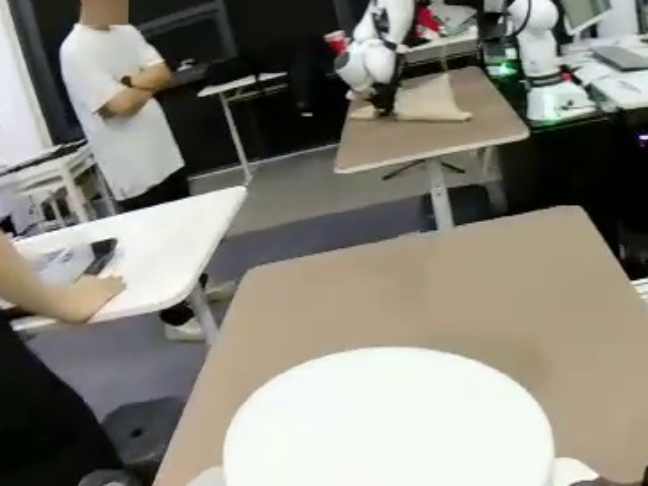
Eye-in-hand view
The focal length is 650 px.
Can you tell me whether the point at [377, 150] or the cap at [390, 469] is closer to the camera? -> cap at [390, 469]
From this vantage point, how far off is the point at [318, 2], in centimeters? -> 462.3
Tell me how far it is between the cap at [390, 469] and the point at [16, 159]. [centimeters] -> 539.9
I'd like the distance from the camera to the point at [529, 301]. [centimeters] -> 82.0
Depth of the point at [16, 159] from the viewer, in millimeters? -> 4821
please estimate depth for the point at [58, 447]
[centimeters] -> 109.9
